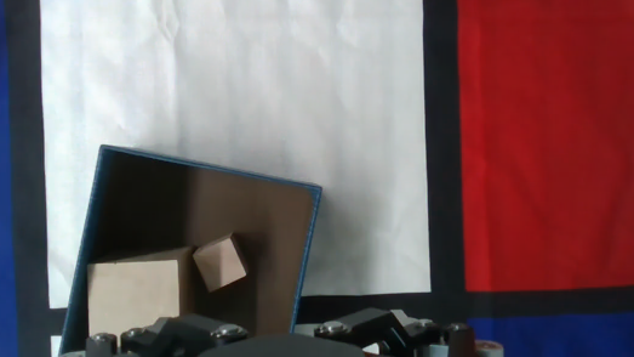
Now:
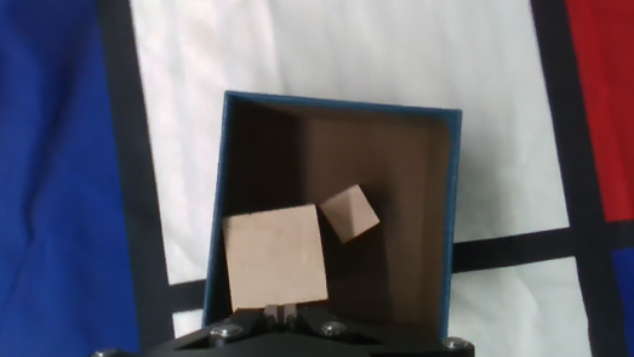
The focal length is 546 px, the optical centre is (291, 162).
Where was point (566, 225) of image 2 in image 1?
[427, 290]
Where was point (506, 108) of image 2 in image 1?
[387, 175]
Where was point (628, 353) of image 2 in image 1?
out of view
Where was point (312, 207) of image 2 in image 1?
[175, 260]
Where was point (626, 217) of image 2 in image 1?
[484, 290]
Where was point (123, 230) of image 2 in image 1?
[11, 250]
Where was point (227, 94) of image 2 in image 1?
[103, 148]
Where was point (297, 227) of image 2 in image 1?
[157, 280]
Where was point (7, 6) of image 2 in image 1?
out of view
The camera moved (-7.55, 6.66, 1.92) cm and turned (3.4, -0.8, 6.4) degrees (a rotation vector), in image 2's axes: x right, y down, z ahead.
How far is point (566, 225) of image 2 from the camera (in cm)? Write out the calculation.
In image 1: (427, 290)
Lens distortion: small
Without the rotation = (427, 290) rotated by (-3.4, 0.8, -6.4) degrees = (453, 308)
Shift in x = 453 - 566 = -113 px
Pixels from centre = 453 - 291 = 162 px
Depth = (focal length · move right - pixels from centre · move ahead) / shift = (546 · (-7.55) - 162 · 1.92) / (-113) = (-4122.3 - 311.04) / (-113) = -4433.34 / (-113) = 39.2 cm
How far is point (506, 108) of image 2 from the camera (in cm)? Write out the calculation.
In image 1: (387, 175)
Lens distortion: small
Without the rotation = (387, 175) rotated by (-3.4, 0.8, -6.4) degrees = (398, 196)
Shift in x = 398 - 506 = -108 px
Pixels from centre = 398 - 291 = 107 px
Depth = (focal length · move right - pixels from centre · move ahead) / shift = (546 · (-7.55) - 107 · 1.92) / (-108) = (-4122.3 - 205.44) / (-108) = -4327.74 / (-108) = 40.1 cm
